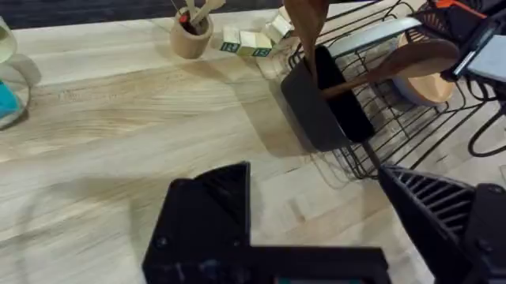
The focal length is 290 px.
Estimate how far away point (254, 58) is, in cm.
53.8
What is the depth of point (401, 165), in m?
0.612
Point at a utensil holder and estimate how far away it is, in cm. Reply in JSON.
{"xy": [188, 43], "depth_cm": 44.7}
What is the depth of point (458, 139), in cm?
71.5
